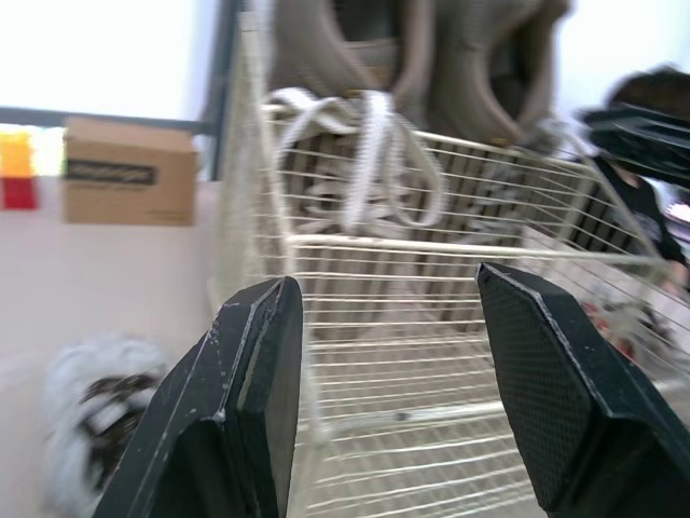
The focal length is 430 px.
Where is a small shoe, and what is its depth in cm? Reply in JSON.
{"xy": [86, 432], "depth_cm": 19.6}
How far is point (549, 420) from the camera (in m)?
0.067
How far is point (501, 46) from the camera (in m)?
0.268
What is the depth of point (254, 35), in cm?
23.9
